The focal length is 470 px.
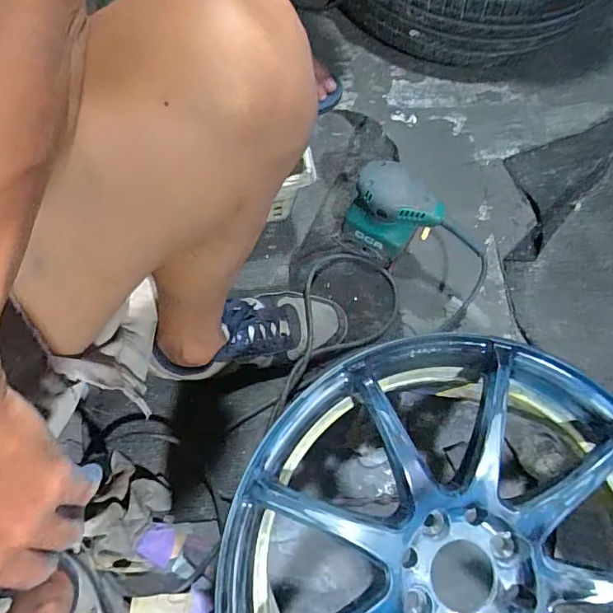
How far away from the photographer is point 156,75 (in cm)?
20.9

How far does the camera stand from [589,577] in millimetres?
403

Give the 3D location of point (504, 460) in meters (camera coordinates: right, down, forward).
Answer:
(0.256, 0.200, 0.605)

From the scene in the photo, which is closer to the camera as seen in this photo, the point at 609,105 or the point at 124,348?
the point at 124,348

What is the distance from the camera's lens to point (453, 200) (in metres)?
0.725

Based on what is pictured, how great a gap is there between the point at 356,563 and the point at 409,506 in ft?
0.689

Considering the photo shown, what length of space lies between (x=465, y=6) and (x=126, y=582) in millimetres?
884

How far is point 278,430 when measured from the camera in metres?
0.420

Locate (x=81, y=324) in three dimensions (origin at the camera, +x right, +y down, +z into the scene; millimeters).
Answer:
(-150, 12, 311)

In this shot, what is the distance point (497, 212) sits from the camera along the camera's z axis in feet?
2.369

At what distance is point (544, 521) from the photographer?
16.41 inches

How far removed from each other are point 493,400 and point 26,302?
0.387m

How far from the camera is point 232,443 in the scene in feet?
1.960

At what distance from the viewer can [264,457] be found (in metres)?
0.416

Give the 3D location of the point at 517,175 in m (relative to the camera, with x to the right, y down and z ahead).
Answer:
(0.335, -0.207, 0.742)

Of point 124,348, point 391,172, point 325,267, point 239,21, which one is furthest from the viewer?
point 325,267

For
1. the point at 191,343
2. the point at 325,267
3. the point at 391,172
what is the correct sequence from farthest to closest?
the point at 325,267, the point at 391,172, the point at 191,343

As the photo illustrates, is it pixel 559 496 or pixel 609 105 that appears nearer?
pixel 559 496

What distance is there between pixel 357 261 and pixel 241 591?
0.440m

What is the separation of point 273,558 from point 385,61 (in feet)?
2.545

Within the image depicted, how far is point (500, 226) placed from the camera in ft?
2.338

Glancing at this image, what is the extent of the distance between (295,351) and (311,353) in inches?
0.85

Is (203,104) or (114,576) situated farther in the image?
(114,576)
